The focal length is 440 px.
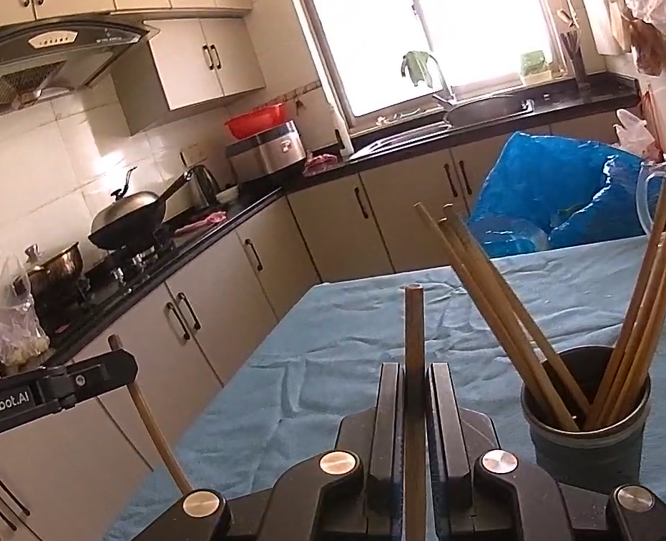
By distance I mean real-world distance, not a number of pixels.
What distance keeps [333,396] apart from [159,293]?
91.1cm

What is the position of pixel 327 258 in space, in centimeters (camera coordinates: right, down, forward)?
(-2.5, -5.1, 191.8)

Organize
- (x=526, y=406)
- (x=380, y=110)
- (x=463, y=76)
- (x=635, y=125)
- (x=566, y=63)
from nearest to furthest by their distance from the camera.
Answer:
(x=526, y=406) < (x=635, y=125) < (x=566, y=63) < (x=463, y=76) < (x=380, y=110)

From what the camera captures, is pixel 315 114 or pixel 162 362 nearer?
pixel 162 362

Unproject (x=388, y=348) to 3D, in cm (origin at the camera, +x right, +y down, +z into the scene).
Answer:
(6.7, 9.7, 53.8)

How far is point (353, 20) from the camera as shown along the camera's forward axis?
200.4 cm

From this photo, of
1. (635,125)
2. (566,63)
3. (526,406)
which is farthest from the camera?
(566,63)

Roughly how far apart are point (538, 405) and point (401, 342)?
295mm

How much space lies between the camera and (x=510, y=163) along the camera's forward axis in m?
0.80

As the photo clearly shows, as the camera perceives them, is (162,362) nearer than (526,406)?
No

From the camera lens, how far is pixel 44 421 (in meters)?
0.84

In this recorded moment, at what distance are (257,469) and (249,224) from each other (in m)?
1.29

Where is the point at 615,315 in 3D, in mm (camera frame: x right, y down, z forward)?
(302, 51, 402)

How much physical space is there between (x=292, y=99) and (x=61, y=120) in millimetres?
1203

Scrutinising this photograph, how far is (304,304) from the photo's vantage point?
75.0 centimetres

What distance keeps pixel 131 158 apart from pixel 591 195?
5.960 ft

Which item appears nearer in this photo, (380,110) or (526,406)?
(526,406)

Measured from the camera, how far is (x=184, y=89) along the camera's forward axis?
172.7 cm

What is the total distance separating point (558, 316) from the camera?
1.476 feet

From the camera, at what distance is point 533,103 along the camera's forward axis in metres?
1.55

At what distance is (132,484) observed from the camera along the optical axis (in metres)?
1.00

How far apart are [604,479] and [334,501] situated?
0.23m

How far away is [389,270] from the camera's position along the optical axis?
182.0cm
